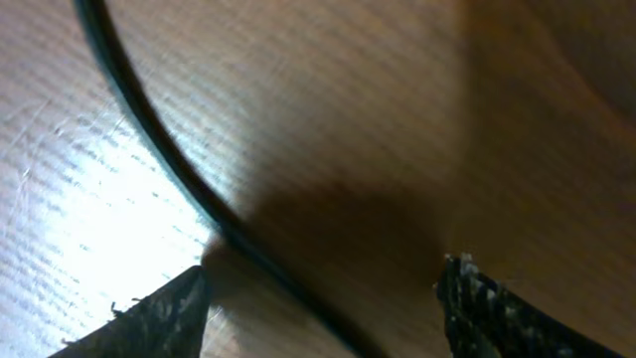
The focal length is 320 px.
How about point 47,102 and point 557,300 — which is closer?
point 47,102

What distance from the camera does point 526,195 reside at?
101 millimetres

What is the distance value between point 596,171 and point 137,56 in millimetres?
140

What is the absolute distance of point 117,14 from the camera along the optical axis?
0.272 feet

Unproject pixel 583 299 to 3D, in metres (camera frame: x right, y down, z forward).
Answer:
(0.093, 0.042, 0.111)

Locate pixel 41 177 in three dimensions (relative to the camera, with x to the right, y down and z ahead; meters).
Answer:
(-0.078, 0.000, 0.091)

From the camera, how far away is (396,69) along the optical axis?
0.090 meters

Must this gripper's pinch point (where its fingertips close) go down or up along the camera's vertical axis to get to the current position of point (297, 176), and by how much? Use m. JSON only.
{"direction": "up", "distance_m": 0.035}

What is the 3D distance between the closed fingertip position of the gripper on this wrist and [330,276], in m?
0.010

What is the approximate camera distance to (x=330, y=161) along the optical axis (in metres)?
0.095

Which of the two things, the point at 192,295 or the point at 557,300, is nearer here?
the point at 192,295

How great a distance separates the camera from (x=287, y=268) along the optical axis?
102 mm

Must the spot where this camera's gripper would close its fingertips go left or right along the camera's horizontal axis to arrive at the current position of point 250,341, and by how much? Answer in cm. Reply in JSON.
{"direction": "left", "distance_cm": 2.1}

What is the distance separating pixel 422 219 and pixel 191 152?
72 millimetres

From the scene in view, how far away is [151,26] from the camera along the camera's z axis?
0.084 meters

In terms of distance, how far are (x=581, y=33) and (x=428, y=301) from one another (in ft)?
0.303

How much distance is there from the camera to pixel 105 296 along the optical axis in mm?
100

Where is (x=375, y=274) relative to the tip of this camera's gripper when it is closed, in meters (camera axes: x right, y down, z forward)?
(0.020, -0.003, 0.009)

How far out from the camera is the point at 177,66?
86mm

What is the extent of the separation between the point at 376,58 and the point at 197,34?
4.8 centimetres

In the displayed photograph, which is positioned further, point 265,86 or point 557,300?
point 557,300

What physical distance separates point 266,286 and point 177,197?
0.129 feet

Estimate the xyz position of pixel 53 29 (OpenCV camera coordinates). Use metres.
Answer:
(-0.068, -0.038, 0.083)

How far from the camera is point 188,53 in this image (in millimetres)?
86

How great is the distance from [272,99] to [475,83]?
0.058 metres
